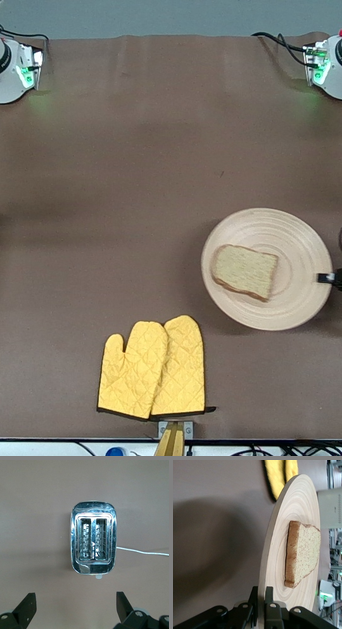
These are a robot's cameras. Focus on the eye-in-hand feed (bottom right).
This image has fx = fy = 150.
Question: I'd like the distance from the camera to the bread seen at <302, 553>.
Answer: It's roughly 25.7 cm from the lens.

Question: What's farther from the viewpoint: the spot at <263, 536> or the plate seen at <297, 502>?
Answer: the spot at <263, 536>

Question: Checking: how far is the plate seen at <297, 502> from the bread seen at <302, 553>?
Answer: I get 9.0 cm.

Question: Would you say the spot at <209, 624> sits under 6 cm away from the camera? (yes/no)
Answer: No.

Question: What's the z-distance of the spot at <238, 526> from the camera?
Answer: Roughly 29.7 cm from the viewpoint.

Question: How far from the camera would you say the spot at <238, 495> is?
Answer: Roughly 29.5 cm.

